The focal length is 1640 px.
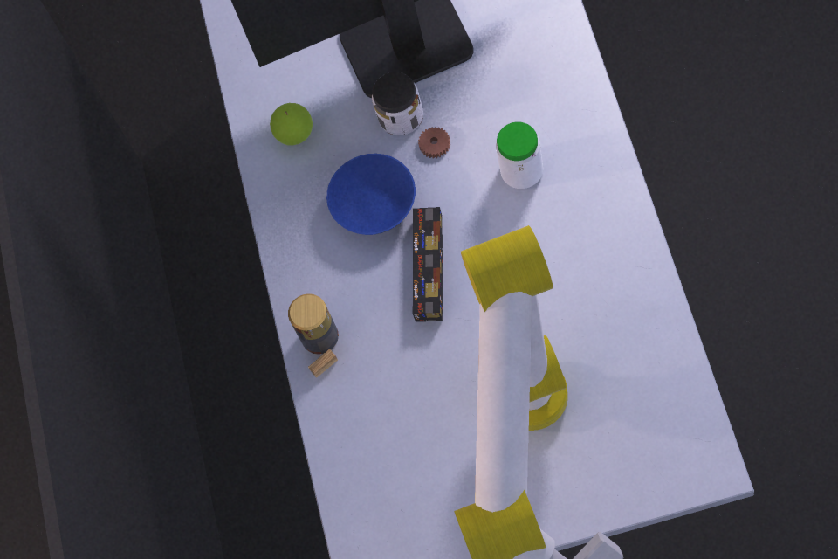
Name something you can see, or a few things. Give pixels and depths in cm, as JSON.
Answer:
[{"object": "gear", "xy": [432, 137], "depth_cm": 296.1}, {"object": "block", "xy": [323, 363], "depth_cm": 280.7}]

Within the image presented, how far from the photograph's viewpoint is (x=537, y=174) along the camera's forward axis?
2883 millimetres

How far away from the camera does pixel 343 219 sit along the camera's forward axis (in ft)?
9.542

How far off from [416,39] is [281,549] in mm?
1254

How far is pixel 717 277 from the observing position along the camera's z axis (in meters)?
3.755

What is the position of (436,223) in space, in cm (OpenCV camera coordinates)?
(3.1, -9.8, 286.6)

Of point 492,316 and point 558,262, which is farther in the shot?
point 558,262

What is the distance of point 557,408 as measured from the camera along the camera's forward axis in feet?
8.890

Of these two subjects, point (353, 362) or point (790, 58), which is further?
point (790, 58)

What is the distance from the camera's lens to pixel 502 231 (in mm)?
2886

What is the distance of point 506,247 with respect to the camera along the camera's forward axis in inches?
87.12

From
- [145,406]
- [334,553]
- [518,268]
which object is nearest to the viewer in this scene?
[518,268]

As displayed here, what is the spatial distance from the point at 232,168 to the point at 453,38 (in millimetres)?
1133

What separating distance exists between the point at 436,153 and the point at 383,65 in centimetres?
21.7

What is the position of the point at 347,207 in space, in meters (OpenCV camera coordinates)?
(-0.127, -0.129, 2.934)

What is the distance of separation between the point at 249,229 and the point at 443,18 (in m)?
1.072

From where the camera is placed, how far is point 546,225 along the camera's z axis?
2880 mm

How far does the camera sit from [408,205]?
9.516ft
